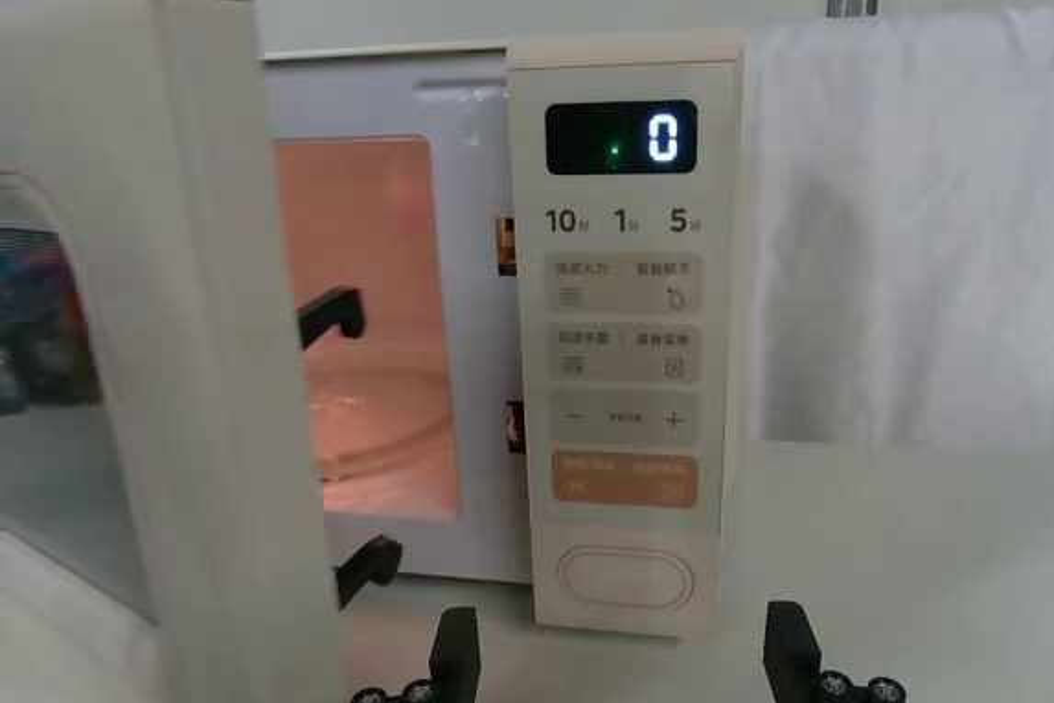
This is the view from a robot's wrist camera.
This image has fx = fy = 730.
Longest side of the orange key — how long (centimeters)? Answer: 5.8 cm
Give me the range from the camera to the button. (in centimeters) Answer: 30.7 cm
Looking at this picture, how long is the button (centimeters)? Answer: 5.7 cm
depth of the control panel
(in centimeters) Answer: 27.2 cm
If you stretched a string from the orange key at [626, 483] straight to the control panel at [622, 335], how long would it be (centimeters)? Answer: 6.1 cm
